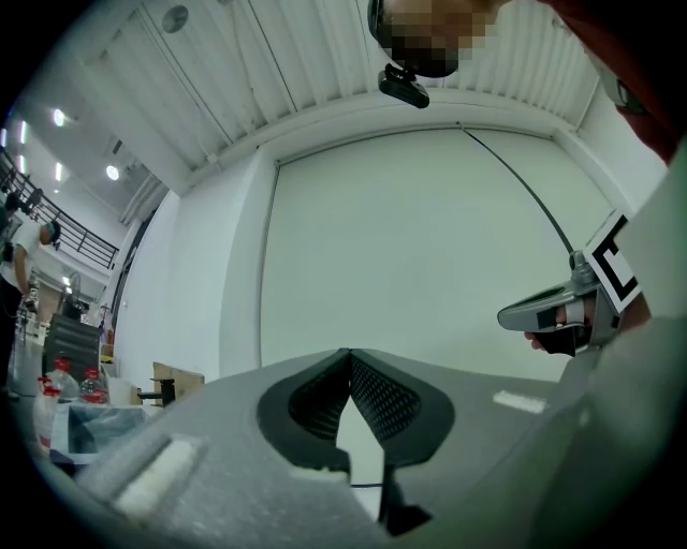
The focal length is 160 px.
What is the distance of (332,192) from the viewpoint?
35.67 inches

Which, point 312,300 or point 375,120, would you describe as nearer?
point 312,300

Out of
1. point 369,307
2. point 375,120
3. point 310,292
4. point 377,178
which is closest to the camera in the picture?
point 369,307

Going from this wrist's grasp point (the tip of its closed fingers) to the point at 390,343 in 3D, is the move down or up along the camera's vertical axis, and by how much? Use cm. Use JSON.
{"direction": "down", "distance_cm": 21.3}

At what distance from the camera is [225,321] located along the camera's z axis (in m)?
0.518

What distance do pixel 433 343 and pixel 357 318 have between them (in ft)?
0.954

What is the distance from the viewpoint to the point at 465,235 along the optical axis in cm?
62.2

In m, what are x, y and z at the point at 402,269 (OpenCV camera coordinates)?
(0.233, 0.000, 0.633)

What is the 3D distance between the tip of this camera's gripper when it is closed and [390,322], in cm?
50.5

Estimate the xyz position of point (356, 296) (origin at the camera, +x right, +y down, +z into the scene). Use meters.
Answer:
(0.049, 0.107, 0.633)

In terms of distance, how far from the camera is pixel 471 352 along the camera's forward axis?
1.496ft

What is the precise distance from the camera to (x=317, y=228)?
816 millimetres

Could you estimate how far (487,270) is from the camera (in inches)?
21.32

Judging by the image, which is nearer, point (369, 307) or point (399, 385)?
point (399, 385)

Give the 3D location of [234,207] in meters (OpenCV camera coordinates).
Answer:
(-0.606, -0.344, 0.758)

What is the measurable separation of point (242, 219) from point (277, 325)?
1.832 feet

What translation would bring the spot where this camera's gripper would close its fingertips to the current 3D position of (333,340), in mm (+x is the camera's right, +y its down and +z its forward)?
(-51, 218, 478)

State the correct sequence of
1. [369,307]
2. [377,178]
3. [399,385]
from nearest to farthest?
1. [399,385]
2. [369,307]
3. [377,178]

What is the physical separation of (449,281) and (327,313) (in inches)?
19.64

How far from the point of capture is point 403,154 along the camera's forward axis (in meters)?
0.928

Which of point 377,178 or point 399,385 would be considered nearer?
point 399,385

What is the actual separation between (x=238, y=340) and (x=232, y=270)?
0.292 m

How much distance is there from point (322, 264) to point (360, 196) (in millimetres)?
437

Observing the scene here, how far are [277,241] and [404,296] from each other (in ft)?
2.293

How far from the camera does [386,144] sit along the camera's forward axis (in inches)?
40.12

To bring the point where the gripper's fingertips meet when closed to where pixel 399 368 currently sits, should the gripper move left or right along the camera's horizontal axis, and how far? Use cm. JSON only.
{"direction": "right", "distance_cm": 2.2}

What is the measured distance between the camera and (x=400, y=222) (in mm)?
719
